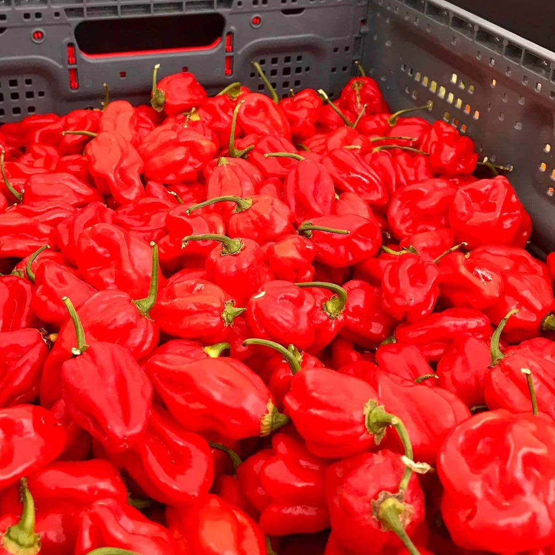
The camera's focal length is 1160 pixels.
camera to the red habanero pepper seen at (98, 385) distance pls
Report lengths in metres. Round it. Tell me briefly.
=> 0.55 m, roughly.
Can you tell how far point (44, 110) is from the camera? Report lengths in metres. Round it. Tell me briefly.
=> Close to 0.84 m.
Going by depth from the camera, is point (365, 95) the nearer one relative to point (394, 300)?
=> Nope
